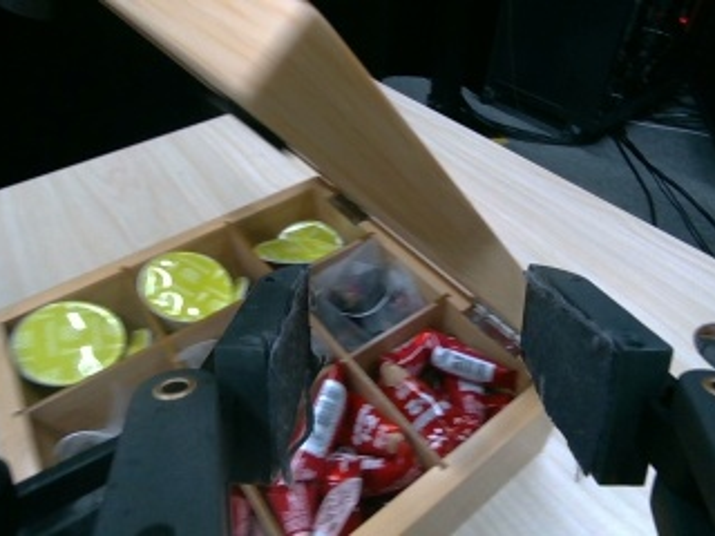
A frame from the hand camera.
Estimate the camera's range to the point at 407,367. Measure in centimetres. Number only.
25.2
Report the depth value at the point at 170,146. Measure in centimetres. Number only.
55.4
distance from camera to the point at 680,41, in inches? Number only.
68.8
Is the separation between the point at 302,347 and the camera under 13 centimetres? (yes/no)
Yes.
